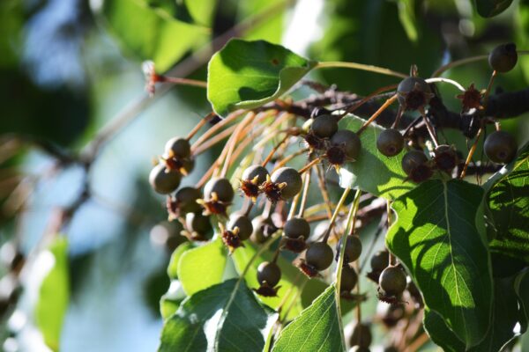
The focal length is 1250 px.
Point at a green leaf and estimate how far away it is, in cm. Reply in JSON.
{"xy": [446, 253], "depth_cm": 36.4}
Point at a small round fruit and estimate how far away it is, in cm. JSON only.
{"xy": [500, 147], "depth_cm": 37.2}
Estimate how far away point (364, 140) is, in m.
0.39
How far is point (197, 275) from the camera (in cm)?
43.8
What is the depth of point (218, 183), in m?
0.42
